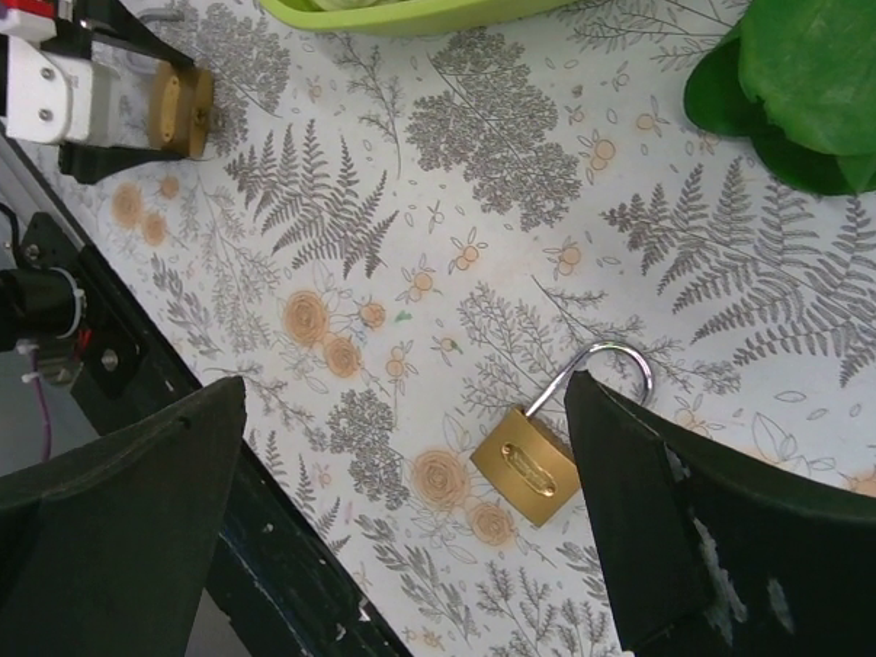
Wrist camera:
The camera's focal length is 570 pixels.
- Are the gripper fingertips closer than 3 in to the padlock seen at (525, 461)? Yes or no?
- no
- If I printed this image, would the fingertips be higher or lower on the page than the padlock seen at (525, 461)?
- higher
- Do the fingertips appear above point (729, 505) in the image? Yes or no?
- yes
